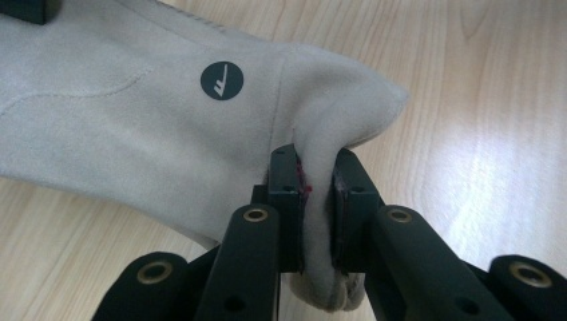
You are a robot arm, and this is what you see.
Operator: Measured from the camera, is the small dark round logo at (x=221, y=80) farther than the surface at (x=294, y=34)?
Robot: No
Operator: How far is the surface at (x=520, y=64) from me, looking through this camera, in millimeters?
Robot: 165
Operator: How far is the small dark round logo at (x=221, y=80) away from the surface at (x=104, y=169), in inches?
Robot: 2.2
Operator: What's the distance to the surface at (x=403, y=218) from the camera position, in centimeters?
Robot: 7.0
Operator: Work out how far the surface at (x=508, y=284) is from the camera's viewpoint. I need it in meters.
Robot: 0.053
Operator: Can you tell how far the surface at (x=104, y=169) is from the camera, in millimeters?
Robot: 111
